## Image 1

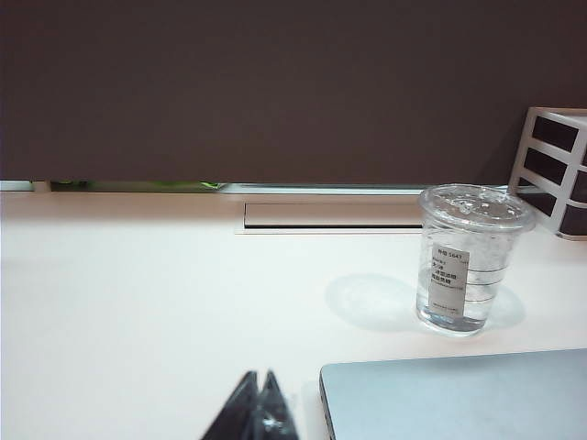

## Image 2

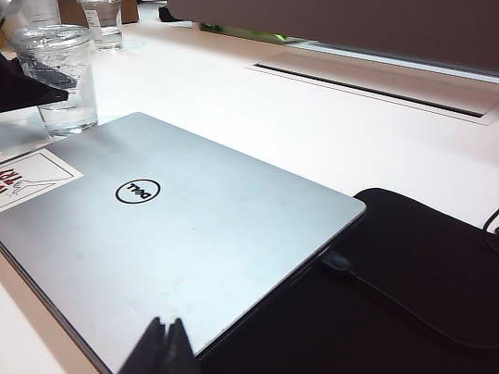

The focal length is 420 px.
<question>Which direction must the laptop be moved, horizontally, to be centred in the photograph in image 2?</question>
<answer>Right</answer>
